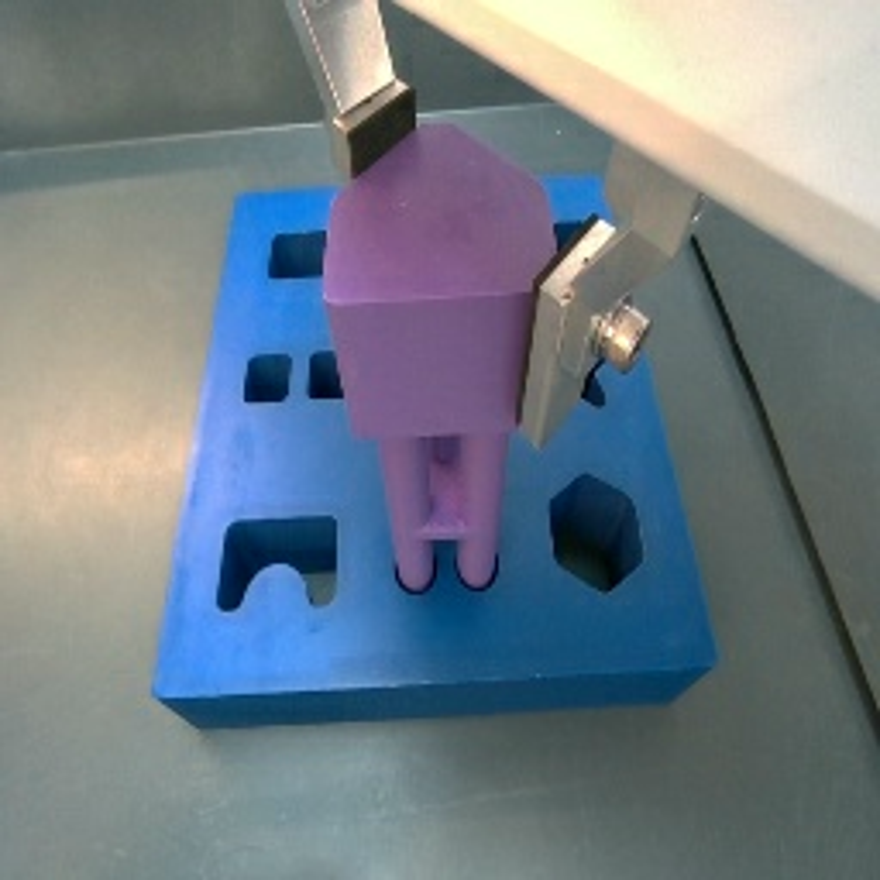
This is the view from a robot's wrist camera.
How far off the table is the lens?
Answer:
The camera is at 10 inches.
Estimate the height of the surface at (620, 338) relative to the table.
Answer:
It's 7 inches up.
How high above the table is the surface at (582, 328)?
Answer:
Its height is 7 inches.
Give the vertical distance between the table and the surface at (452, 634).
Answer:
It's 2 inches up.
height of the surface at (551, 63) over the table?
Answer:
It's 9 inches up.
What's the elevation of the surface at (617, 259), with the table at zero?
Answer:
It's 8 inches up.
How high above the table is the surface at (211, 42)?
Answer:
It's 2 inches up.
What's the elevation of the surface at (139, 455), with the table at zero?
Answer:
Its height is 0 inches.
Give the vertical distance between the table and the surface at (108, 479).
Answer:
It's 0 inches up.
